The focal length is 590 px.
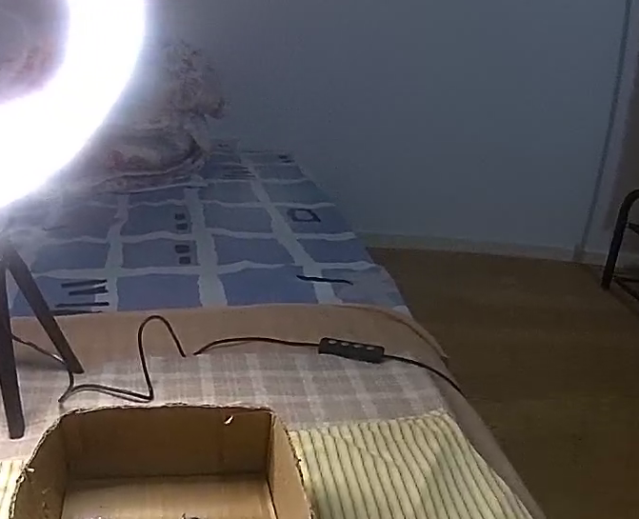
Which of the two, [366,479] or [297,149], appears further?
[297,149]

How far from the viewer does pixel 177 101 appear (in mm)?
1136

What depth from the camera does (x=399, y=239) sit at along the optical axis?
1.970 metres

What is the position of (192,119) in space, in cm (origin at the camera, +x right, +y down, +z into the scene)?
(-25.3, -29.8, 118.4)

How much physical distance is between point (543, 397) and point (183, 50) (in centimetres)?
107.5

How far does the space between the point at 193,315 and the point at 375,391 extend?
0.238m

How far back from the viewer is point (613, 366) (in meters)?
1.398

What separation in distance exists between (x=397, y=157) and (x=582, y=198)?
2.442ft

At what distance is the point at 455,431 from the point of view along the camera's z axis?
49.2cm

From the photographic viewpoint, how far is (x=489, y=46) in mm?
1769

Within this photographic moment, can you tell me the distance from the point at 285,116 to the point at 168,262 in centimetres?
98.5

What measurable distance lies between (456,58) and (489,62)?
0.374ft

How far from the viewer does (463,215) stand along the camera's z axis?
198.7cm

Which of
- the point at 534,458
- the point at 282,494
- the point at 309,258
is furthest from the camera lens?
the point at 534,458

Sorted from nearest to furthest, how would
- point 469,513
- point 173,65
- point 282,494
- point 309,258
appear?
point 282,494, point 469,513, point 309,258, point 173,65

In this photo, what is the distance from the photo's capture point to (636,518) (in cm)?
88.4

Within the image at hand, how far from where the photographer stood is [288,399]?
1.742 feet

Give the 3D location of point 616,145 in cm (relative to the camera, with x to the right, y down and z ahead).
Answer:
(109.8, -47.3, 196.5)

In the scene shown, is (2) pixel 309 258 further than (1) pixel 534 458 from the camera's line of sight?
No

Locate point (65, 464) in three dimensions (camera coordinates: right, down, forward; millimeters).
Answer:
(-184, 144, 377)

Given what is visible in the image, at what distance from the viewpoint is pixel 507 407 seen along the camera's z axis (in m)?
1.177

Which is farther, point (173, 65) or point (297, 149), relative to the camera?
point (297, 149)

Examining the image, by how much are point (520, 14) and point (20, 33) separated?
68.59 inches
